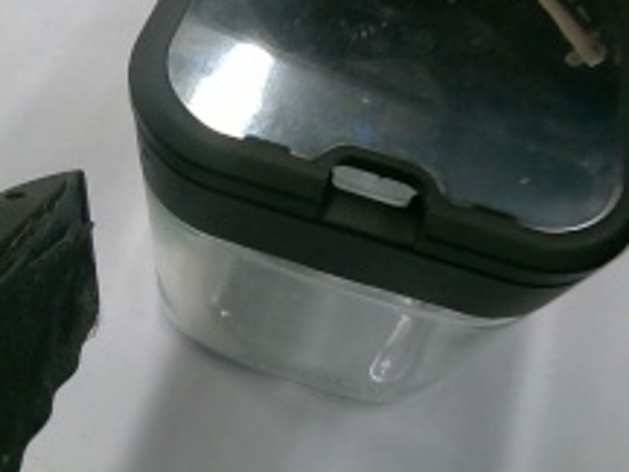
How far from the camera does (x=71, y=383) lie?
0.481 feet

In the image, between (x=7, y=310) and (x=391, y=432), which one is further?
(x=391, y=432)

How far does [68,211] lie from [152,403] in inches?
2.91

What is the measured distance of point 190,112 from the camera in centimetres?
8.3

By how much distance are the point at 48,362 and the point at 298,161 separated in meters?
0.042

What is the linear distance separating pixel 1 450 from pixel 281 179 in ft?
0.151

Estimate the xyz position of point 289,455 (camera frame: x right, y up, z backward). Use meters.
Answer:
(-0.006, -0.050, -0.148)

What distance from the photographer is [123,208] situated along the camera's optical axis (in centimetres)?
16.8

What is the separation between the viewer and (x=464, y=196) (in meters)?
0.084

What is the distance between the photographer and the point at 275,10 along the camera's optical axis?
9.3 cm

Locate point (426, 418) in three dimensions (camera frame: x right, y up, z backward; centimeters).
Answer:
(2.7, -4.4, -15.7)

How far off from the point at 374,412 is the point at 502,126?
8.8 cm

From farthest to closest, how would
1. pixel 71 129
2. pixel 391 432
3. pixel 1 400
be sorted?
pixel 71 129
pixel 391 432
pixel 1 400

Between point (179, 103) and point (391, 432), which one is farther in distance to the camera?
point (391, 432)

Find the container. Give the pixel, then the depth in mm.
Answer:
(391, 106), 88 mm

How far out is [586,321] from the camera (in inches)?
6.90

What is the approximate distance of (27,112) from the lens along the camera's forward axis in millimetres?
177

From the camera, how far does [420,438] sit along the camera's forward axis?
0.154m
